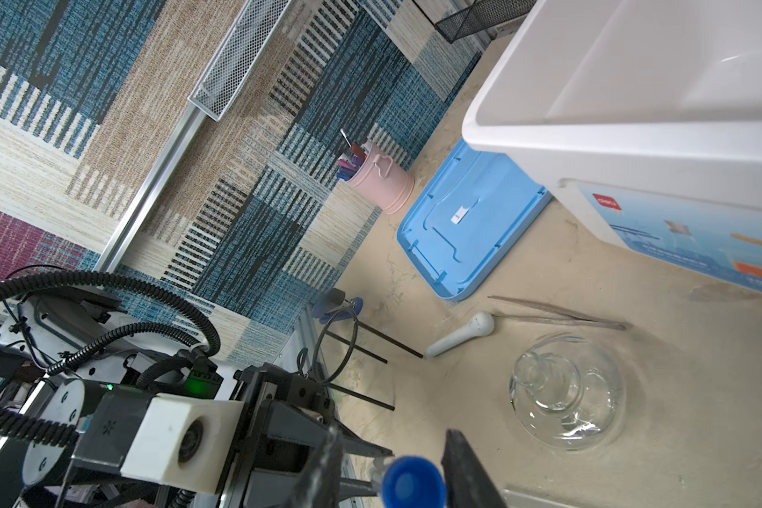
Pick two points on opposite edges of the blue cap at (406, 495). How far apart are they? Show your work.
Real size ≈ 1.6 cm
Opposite edges: (380, 495), (446, 495)
Size in pixels = 446 − 380 = 66 px
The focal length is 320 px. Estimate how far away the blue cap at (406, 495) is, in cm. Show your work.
Distance = focal length × real size / size in pixels = 320 × 1.6 / 66 = 7.8 cm
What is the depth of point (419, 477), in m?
0.08
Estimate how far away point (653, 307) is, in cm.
24.6
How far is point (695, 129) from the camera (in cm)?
10.9
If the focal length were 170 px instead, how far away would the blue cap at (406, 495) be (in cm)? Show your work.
Distance = focal length × real size / size in pixels = 170 × 1.6 / 66 = 4.1 cm
